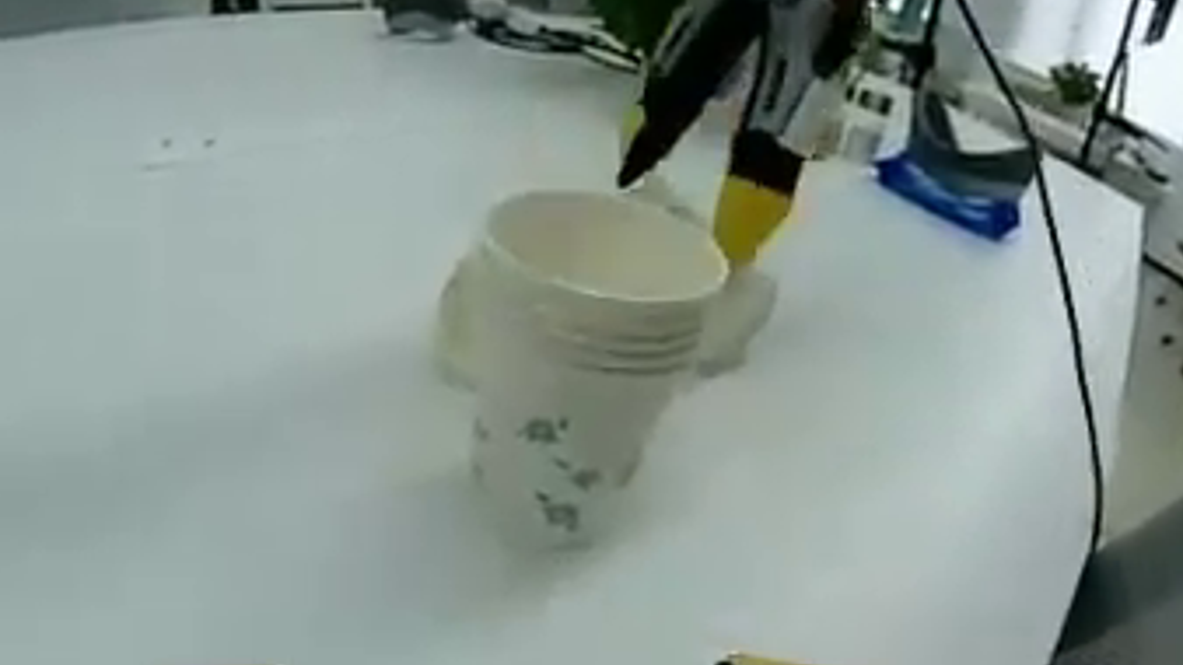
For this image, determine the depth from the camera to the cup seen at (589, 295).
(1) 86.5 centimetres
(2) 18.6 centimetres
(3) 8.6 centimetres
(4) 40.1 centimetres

2

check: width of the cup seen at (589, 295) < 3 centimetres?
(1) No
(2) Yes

1

